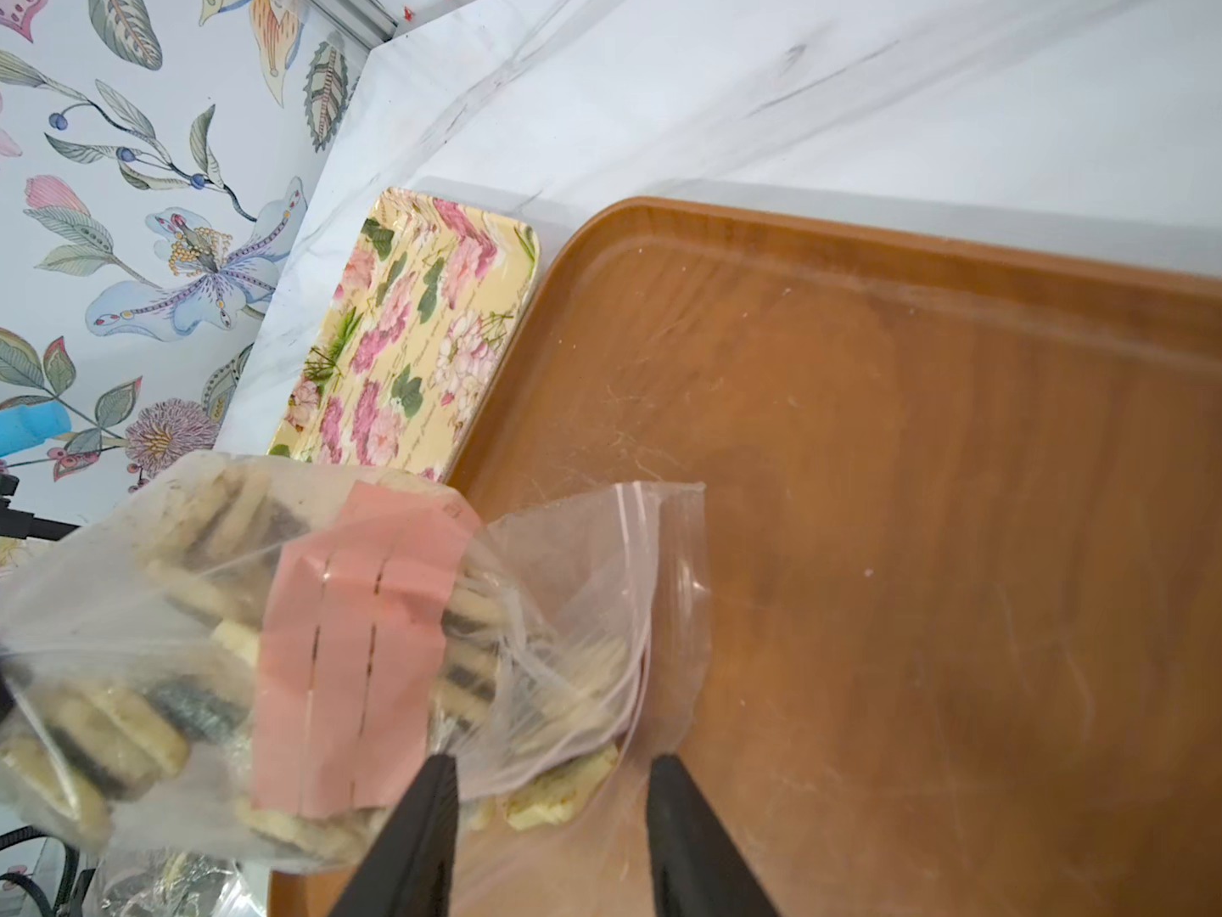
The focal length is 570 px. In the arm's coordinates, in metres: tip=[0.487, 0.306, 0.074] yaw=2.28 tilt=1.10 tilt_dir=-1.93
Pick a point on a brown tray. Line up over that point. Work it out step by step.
Brown tray: at (1036, 749)
Going straight down, the gripper lands at: (718, 786)
Error right in the picture ~ 0.060 m
Error up in the picture ~ 0.007 m
Picture right, in the arm's axes = (cos(yaw), sin(yaw)) = (cos(2.28), sin(2.28)) = (-0.651, 0.759)
Picture up, in the arm's axes = (-sin(yaw), cos(yaw)) = (-0.759, -0.651)
Move = error right * picture right + error up * picture up = 0.060 * (-0.651, 0.759) + 0.007 * (-0.759, -0.651) = (-0.044, 0.041) m
Target = tip + move = (0.487, 0.306) + (-0.044, 0.041) = (0.443, 0.347) m
Distance to move = sqrt((-0.044)**2 + 0.041**2) = 0.060 m
Lined up before moving (within 0.02 m)? 0.060 >= 0.02, so no
